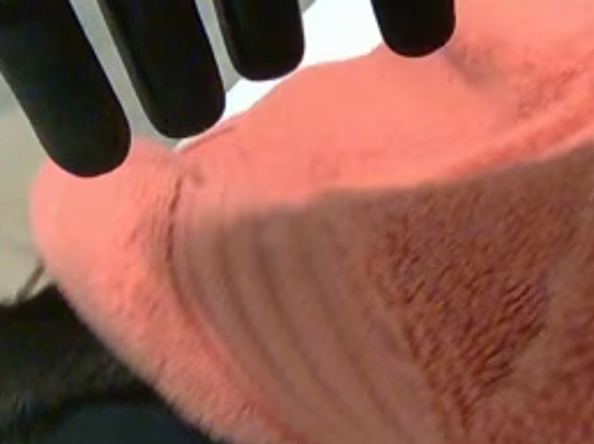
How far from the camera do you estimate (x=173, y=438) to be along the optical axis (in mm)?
223

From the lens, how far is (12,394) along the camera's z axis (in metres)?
0.240

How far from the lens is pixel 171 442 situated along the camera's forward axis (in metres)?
0.222

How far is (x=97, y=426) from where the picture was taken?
22.7 cm
